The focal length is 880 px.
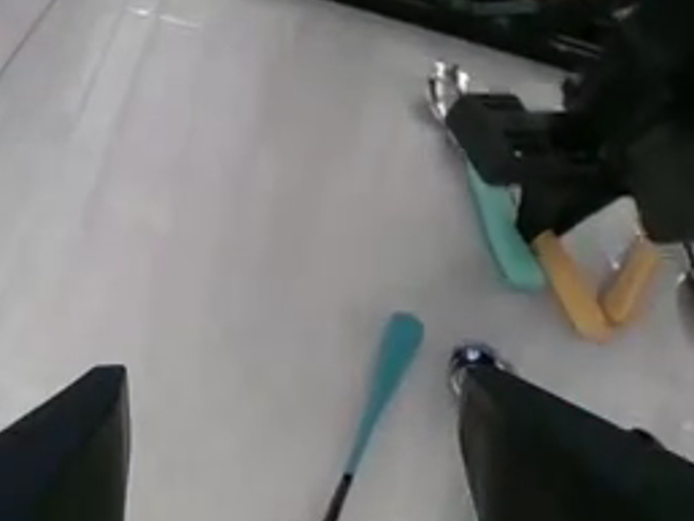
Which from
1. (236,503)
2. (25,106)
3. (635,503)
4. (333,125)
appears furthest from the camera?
(333,125)

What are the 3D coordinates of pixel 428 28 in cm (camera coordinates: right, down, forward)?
(6.0, -18.1, 69.7)

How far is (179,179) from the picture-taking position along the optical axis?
50.9 centimetres

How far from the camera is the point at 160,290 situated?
17.85 inches

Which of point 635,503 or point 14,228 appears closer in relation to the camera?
point 635,503

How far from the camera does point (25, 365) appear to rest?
0.400m

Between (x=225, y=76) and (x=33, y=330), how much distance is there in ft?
0.800

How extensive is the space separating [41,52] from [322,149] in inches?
7.58

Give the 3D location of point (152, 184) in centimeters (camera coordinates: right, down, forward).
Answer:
(-11.4, -4.4, 50.0)

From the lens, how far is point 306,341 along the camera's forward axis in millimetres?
463

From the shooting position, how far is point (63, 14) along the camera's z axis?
22.64 inches

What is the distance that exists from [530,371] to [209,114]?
0.249 metres

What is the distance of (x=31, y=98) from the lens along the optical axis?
1.684 feet

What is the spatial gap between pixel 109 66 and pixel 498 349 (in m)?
0.299

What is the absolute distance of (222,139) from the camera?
0.544m

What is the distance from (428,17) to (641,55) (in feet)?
0.950

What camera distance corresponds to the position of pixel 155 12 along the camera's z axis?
0.609 meters

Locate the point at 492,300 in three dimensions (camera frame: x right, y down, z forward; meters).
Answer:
(0.082, 0.023, 0.526)

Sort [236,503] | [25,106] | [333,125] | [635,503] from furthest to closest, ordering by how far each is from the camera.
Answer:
[333,125], [25,106], [236,503], [635,503]

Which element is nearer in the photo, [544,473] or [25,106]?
[544,473]

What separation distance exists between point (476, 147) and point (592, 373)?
0.150m

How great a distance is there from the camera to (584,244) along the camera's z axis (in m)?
0.582
